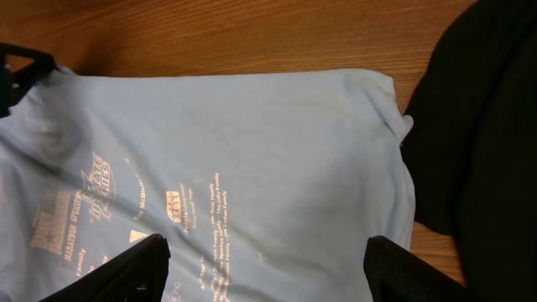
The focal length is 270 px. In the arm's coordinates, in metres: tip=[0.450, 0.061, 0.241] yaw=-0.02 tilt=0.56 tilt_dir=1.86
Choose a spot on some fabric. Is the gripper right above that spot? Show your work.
Fabric: pixel (245, 164)
Where the gripper would land: (304, 199)
Gap right in the image ≈ -0.076 m
Gap up in the image ≈ 0.042 m
Image right, in the arm's axes = (cos(yaw), sin(yaw)) = (cos(-0.02), sin(-0.02)) = (1.000, -0.020)
Image up, in the arm's axes = (-sin(yaw), cos(yaw)) = (0.020, 1.000)
Move = gap right × image right + gap up × image up = -0.076 × (1.000, -0.020) + 0.042 × (0.020, 1.000) = (-0.075, 0.044) m
Target = tip + move = (0.450, 0.061) + (-0.075, 0.044) = (0.375, 0.105) m
Distance to move = √((-0.075)² + 0.044²) = 0.087 m
Lined up (within 0.02 m)? 0.087 ≥ 0.02, so no
